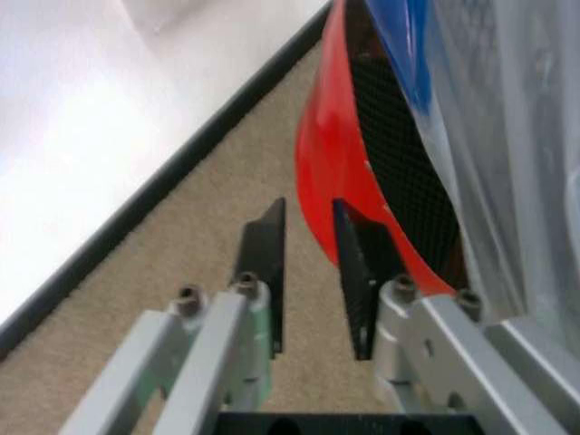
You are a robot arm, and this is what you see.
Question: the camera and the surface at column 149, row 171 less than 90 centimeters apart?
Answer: Yep.

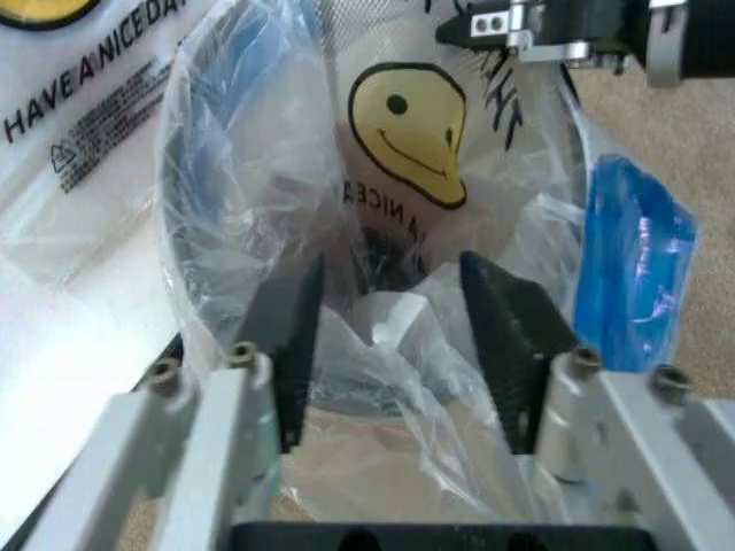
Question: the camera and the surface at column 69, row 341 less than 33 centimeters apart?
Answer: Nope.

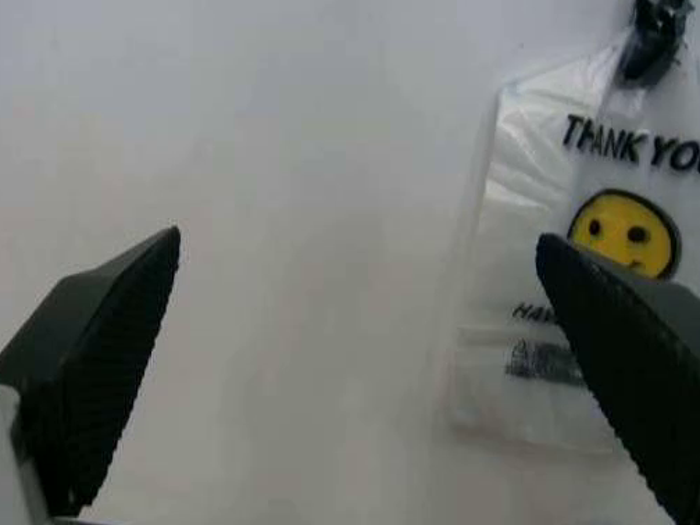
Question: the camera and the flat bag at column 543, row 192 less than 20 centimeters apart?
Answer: Nope.

